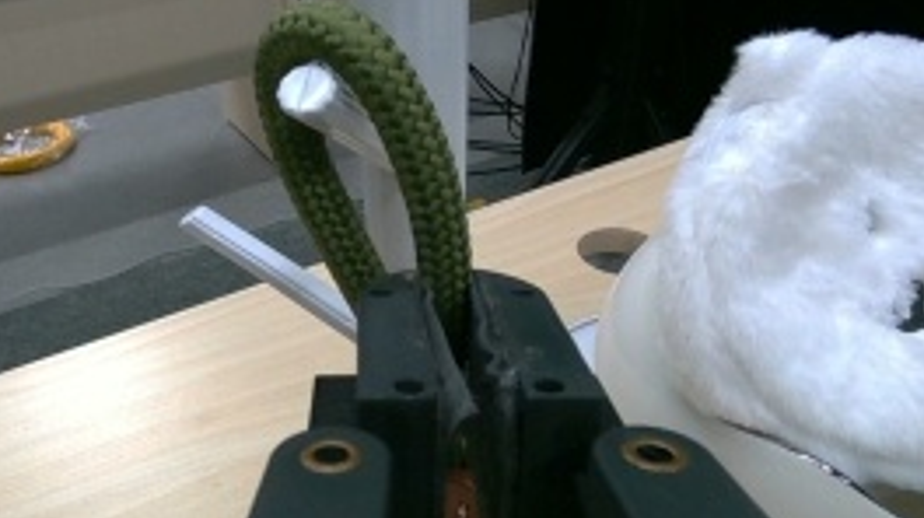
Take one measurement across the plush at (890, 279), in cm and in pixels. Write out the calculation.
True size: about 12.6 cm
Endpoints: (890, 36), (890, 484)
Size in the image = 484 - 36 = 448 px
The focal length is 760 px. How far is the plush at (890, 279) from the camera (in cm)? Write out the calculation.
Depth = focal length * true size / size in the image = 760 * 12.6 / 448 = 21.4 cm
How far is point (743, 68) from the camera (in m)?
0.21
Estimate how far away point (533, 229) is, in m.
0.47
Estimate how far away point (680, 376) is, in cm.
20.9
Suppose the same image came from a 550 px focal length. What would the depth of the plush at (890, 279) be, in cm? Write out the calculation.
Depth = focal length * true size / size in the image = 550 * 12.6 / 448 = 15.5 cm
